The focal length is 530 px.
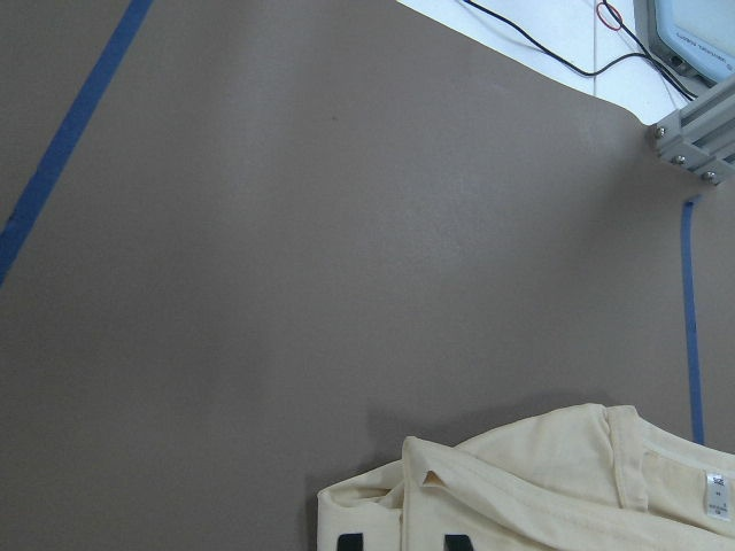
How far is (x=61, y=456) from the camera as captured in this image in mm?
209

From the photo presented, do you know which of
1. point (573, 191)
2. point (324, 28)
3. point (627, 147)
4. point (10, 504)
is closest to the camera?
point (10, 504)

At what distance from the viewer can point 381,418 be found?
0.865ft

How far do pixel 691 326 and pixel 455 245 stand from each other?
189 mm

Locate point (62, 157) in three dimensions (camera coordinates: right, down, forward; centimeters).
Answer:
(-14.2, -5.6, 24.8)

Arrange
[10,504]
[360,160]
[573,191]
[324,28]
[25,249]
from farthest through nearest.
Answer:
[573,191] > [324,28] > [360,160] > [25,249] > [10,504]

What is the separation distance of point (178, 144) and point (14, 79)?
0.078 meters

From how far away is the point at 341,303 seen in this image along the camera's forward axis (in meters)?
0.276

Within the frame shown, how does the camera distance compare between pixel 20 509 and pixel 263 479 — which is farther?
pixel 263 479

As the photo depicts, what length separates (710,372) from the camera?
1.186 ft

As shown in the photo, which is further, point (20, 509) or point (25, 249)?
point (25, 249)

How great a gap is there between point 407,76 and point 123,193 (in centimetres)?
19.4

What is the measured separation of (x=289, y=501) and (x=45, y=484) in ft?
0.316

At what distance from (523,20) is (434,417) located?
1.635ft

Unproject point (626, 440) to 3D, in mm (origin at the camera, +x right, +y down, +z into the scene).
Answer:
(147, 92, 304)

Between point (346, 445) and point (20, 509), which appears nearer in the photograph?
point (20, 509)

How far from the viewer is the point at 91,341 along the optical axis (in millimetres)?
227

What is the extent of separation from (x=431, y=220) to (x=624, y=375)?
0.155 meters

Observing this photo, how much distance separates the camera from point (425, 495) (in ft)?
0.832

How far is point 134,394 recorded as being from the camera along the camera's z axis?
8.92 inches

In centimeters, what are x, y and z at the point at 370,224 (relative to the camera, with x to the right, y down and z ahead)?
(0.1, -3.0, 30.0)

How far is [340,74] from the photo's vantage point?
12.94 inches

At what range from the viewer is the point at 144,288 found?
9.55 inches
